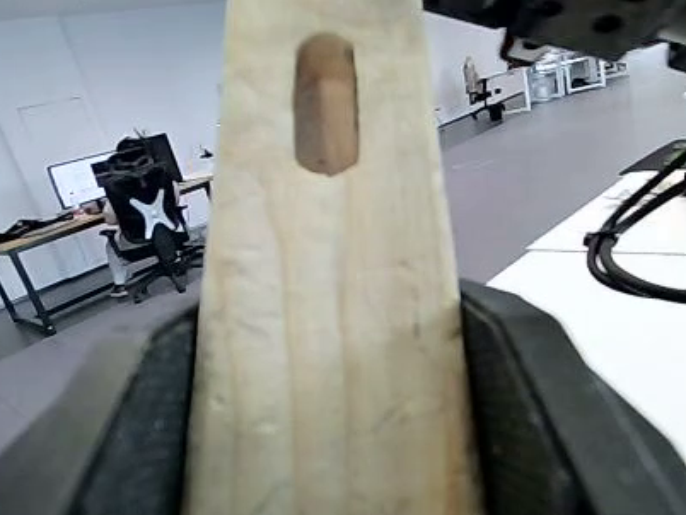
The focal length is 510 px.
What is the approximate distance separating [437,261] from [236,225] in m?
0.033

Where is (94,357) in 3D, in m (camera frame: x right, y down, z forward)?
(-0.032, 0.013, 0.064)

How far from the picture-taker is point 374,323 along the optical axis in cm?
7.9

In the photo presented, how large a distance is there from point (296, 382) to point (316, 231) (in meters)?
0.024

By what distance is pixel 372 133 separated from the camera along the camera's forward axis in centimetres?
8.9

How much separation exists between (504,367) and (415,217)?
1.18 inches

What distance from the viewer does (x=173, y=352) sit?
71 mm

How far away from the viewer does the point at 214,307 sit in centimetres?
7.8

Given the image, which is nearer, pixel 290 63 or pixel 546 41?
pixel 290 63

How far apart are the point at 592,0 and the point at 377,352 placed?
121 millimetres

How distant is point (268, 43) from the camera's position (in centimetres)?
9.6

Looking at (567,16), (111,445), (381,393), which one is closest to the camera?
(111,445)

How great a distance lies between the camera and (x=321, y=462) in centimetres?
7.1

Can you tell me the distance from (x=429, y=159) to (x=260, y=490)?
0.058 m

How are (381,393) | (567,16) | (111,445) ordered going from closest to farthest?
1. (111,445)
2. (381,393)
3. (567,16)

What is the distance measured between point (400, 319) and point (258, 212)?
29 mm

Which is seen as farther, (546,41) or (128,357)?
(546,41)

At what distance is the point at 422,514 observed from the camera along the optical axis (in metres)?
0.069

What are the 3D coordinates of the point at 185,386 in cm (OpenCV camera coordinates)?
(-2.3, 1.9, 7.4)

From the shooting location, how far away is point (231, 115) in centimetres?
9.0

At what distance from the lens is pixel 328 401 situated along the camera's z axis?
74 mm

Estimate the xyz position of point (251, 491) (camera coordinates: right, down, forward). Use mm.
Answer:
(-13, 33, 69)
